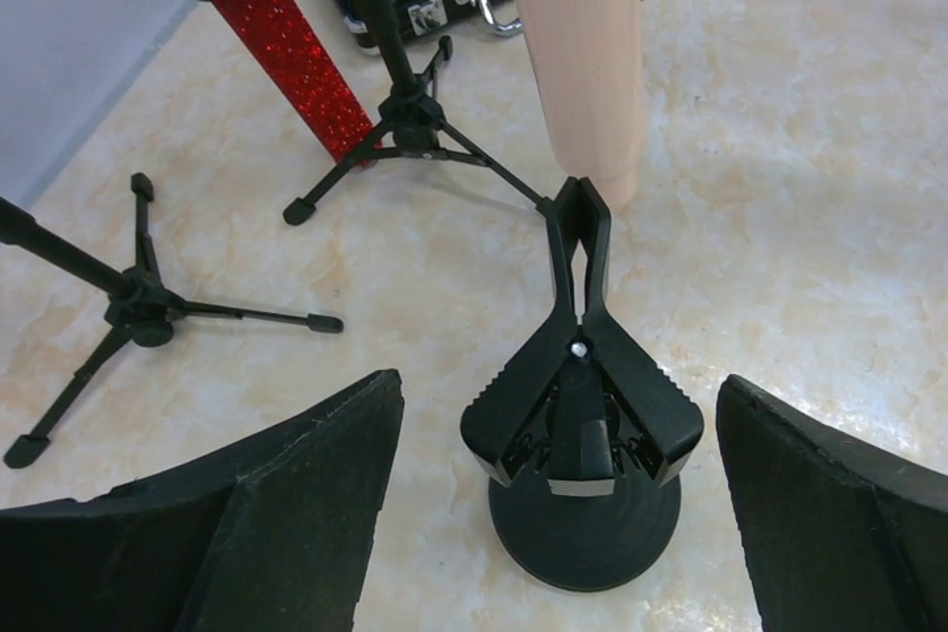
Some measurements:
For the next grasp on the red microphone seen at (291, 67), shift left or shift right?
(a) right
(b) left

(b) left

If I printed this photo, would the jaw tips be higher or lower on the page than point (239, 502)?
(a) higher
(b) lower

(a) higher

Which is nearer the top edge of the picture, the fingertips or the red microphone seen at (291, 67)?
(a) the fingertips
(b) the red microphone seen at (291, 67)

(b) the red microphone seen at (291, 67)

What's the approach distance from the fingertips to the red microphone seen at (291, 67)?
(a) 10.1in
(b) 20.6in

(a) 10.1in

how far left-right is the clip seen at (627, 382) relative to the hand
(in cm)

1.6cm to the right.

